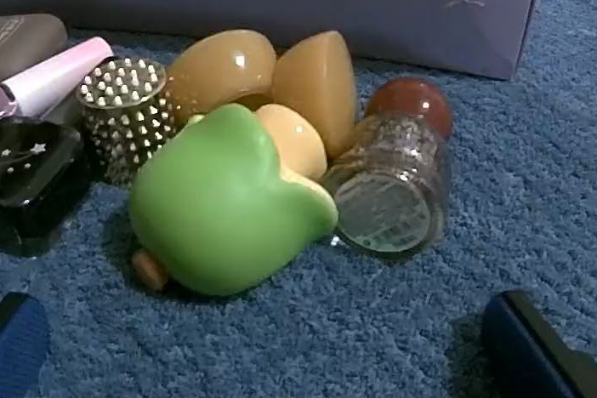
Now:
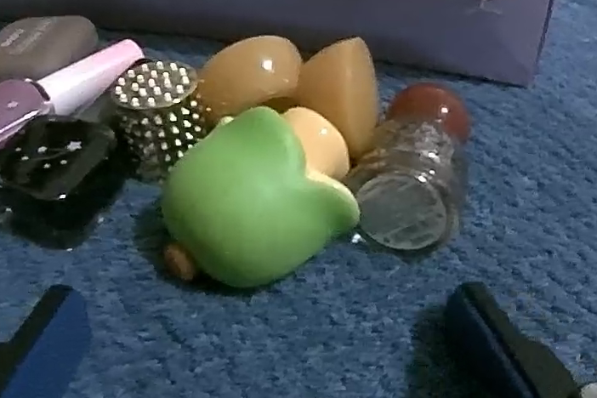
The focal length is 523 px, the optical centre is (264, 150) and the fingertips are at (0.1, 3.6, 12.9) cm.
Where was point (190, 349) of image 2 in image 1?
[162, 362]
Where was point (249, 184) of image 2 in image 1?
[220, 185]
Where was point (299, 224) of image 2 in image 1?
[274, 227]
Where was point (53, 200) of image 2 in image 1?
[17, 206]
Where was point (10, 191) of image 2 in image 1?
out of view
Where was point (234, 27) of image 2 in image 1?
[207, 23]
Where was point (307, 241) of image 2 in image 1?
[283, 245]
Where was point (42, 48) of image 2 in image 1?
[9, 47]
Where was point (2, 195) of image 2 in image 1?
out of view
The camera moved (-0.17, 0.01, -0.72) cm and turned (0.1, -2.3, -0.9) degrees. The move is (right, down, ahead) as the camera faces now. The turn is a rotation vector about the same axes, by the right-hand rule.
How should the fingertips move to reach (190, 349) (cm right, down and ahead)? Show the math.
Match in image 1: (162, 362)
Lens distortion: too large to triangulate
Depth ≈ 11.5 cm
Right of the camera ≈ -1.7 cm
Down from the camera ≈ 4.6 cm
From the fingertips = (right, down, depth) - fingertips = (-1.7, 4.6, 11.5) - (0.1, 3.6, 12.9) = (-1.8, 1.0, -1.4) cm
Between the fingers? yes
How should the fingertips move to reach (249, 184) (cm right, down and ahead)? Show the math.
Match in image 1: (220, 185)
Lens distortion: small
With the camera's turn undone = (220, 185) rotated by (-0.1, 2.3, 0.9) degrees = (241, 185)
Shift in x = 241 - 249 = -8 px, too small to triangulate
Depth ≈ 11.8 cm
Right of the camera = (x - centre x) * depth / focal length = (249 - 264) * 11.8 / 523 = -0.3 cm
Down from the camera = (y - centre y) * depth / focal length = (184 - 150) * 11.8 / 523 = 0.8 cm
From the fingertips = (right, down, depth) - fingertips = (-0.3, 0.8, 11.8) - (0.1, 3.6, 12.9) = (-0.4, -2.8, -1.1) cm
Between the fingers? no
